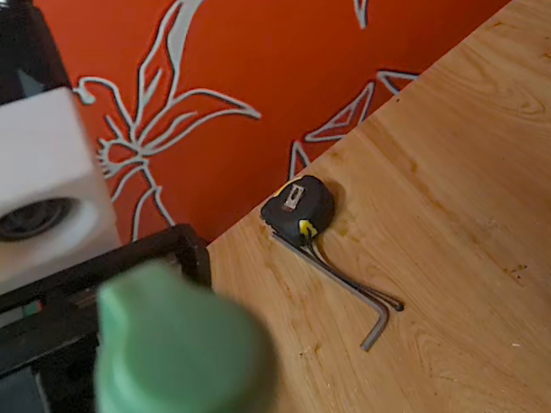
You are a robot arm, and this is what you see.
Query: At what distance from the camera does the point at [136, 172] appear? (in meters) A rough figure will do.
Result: 0.71 m
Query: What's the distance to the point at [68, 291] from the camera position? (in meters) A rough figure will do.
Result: 0.17 m
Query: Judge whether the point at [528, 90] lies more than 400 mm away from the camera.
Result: Yes
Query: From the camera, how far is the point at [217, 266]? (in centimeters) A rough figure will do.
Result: 70 cm
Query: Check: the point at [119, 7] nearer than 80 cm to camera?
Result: Yes
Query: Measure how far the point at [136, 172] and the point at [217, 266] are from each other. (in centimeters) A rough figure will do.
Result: 15 cm
